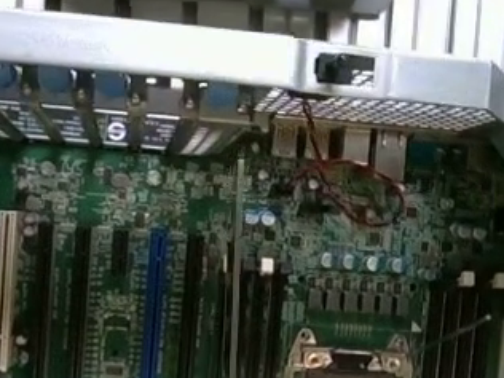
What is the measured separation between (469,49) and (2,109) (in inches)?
11.44

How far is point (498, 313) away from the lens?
383mm

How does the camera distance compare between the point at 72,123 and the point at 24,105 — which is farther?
the point at 72,123

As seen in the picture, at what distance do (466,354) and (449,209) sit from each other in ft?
0.283

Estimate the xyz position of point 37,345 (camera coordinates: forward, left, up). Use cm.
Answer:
(32.1, 11.6, -8.4)

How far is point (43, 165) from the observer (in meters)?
0.337

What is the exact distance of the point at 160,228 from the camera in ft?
1.130

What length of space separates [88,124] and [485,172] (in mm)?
236

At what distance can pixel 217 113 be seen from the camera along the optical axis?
9.78 inches

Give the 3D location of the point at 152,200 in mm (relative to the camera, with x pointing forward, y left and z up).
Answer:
(349, 56, -6)

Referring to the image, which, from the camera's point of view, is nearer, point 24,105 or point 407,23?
point 24,105

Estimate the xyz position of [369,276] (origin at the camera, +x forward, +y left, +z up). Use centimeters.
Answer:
(37.0, -6.7, -5.1)

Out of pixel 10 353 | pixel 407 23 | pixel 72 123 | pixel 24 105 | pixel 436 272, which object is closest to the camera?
pixel 24 105

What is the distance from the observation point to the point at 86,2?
36.9 cm

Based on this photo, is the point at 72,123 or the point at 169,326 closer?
the point at 72,123

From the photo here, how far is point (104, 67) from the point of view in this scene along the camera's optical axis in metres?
0.199

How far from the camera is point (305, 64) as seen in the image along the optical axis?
0.213m

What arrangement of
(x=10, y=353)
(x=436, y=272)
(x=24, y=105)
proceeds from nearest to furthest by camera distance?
1. (x=24, y=105)
2. (x=10, y=353)
3. (x=436, y=272)

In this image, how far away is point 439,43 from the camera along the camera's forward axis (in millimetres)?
412

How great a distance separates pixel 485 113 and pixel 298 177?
0.443 feet

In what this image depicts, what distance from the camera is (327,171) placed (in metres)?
0.364

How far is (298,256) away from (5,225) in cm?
16.3

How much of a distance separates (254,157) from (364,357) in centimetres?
13.2
